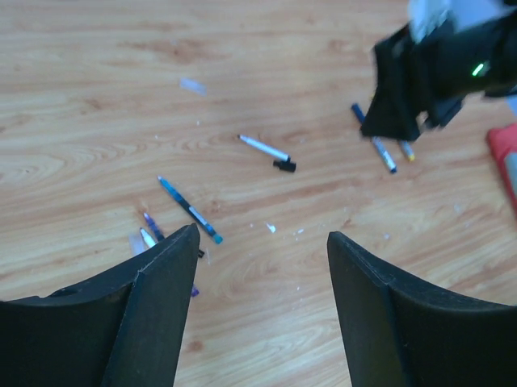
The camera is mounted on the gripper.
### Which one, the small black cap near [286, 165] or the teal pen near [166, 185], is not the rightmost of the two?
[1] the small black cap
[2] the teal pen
[2] the teal pen

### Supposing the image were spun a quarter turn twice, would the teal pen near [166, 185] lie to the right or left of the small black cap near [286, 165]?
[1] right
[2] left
[1] right

